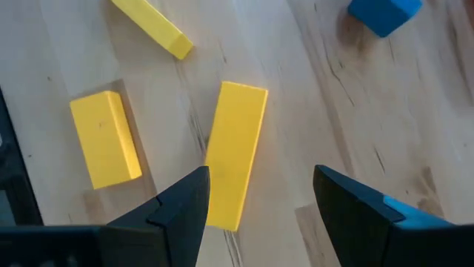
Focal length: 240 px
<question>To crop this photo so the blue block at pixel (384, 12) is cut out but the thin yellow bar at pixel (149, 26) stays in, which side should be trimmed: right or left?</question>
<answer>Right</answer>
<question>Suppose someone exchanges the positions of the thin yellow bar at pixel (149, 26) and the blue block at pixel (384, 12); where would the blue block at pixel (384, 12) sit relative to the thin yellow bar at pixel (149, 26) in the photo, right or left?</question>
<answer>Left</answer>
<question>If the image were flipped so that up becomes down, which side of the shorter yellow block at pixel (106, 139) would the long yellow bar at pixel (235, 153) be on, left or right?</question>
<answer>Right</answer>
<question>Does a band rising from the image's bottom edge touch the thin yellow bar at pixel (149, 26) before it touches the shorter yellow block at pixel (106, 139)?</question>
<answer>No</answer>
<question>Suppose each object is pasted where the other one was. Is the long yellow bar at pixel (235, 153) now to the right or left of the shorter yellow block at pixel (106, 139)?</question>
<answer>Left</answer>
